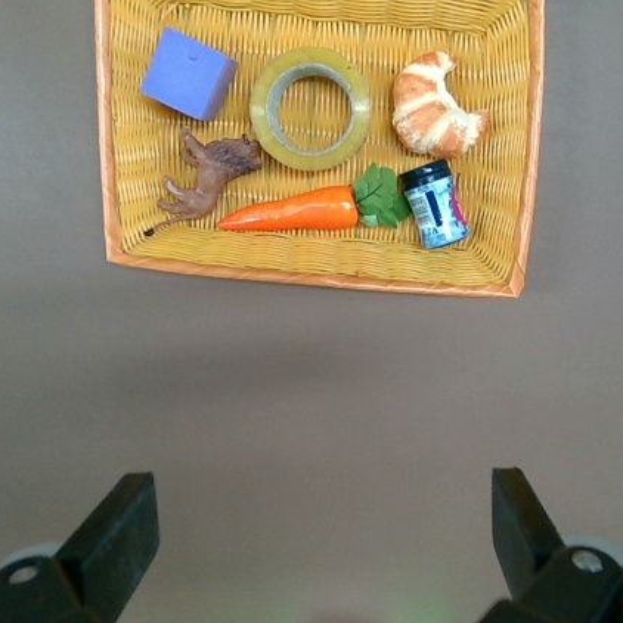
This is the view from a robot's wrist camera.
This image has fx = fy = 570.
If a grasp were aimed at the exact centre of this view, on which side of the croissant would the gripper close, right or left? left
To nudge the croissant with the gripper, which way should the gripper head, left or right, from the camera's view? right
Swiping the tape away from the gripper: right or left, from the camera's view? left
